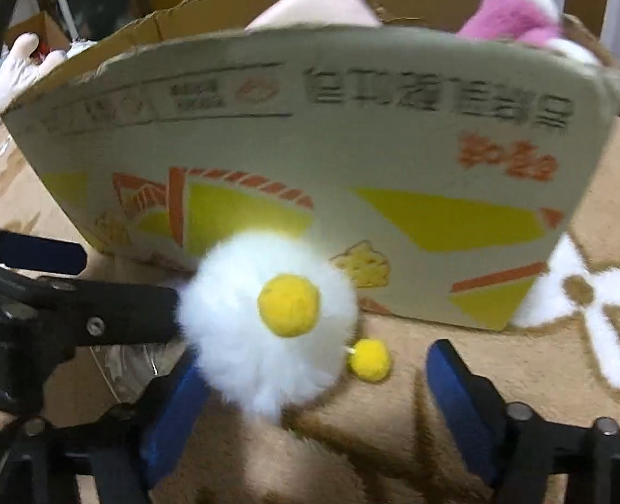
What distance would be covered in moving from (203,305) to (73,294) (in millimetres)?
39

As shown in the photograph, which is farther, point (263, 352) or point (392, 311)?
point (392, 311)

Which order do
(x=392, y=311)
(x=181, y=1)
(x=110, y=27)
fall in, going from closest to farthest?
1. (x=392, y=311)
2. (x=181, y=1)
3. (x=110, y=27)

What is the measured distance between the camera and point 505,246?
7.9cm

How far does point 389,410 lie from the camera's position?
0.362 feet

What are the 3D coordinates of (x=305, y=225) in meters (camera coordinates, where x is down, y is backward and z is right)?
(-0.008, -0.098, -0.001)

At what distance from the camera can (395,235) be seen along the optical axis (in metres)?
0.090

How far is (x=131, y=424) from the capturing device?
6.6 cm

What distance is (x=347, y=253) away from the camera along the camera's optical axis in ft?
0.334

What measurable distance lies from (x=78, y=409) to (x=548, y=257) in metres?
0.201

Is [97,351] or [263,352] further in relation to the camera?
[97,351]

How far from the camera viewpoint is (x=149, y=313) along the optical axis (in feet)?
0.311

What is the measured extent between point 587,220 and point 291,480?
0.195 metres

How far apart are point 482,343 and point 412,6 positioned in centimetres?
17.5

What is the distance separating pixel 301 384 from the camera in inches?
3.76

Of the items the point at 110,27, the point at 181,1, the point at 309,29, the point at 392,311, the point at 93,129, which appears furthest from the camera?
the point at 110,27

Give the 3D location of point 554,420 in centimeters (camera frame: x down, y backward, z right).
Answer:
(6.4, -9.1, 9.3)

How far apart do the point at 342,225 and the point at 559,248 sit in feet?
0.408

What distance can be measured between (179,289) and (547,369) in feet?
0.557

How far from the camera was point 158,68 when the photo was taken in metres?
0.066

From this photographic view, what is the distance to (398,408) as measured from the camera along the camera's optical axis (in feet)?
0.362

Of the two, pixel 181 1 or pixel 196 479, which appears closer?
pixel 196 479

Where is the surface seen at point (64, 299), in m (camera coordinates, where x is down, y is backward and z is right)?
(0.011, -0.065, -0.060)
